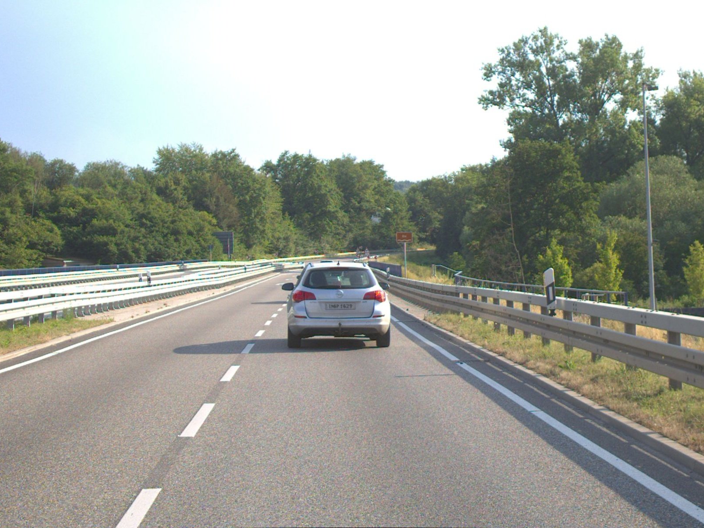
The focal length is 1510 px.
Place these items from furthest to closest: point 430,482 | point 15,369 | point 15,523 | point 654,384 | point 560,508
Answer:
point 15,369, point 654,384, point 430,482, point 560,508, point 15,523

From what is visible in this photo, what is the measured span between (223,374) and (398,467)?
1127cm

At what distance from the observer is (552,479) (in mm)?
11060

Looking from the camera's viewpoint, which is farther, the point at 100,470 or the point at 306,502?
the point at 100,470

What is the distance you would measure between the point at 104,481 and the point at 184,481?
60 centimetres

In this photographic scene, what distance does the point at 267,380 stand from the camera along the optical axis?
21393 mm

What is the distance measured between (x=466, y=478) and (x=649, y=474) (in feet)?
4.54

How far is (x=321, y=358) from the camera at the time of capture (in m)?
26.6

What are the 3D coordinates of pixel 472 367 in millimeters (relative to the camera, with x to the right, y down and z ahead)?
(1929, 1639, 24067)

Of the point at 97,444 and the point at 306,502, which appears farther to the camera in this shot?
the point at 97,444

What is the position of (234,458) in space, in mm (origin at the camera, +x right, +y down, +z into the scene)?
(-955, 1572, 12280)

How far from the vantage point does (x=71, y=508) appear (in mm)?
9583

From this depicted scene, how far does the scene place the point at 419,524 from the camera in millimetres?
9124

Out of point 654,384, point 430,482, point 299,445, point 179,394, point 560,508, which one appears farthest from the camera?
point 179,394

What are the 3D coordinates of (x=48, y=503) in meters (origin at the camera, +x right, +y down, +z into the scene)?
(-1.96, 1.53, 9.74)

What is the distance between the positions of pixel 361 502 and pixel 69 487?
2.13 meters

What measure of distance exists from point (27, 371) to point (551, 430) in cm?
1121

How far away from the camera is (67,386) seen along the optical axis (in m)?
20.2

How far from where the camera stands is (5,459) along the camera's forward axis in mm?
12064

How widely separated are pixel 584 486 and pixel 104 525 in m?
3.56

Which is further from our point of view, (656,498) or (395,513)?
(656,498)

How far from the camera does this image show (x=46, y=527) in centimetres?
882

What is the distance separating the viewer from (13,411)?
16.6m
